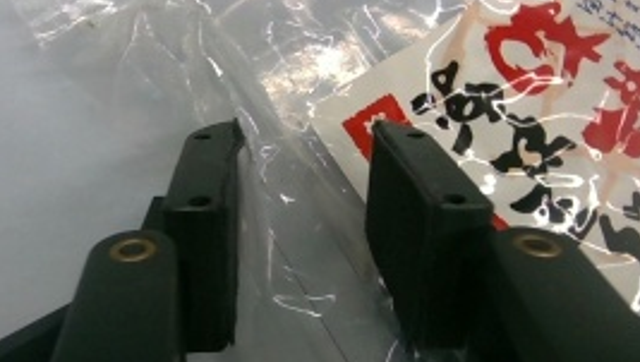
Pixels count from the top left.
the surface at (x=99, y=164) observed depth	10.1 centimeters
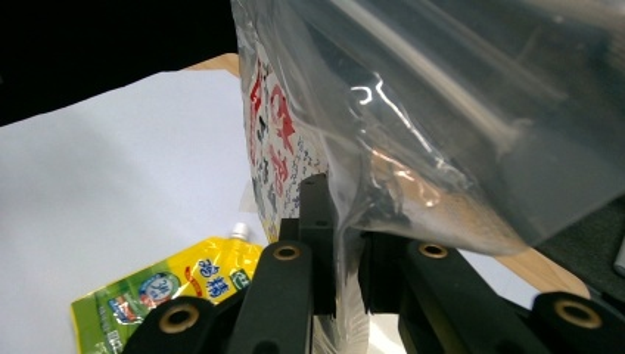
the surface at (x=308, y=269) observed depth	6.5 centimeters
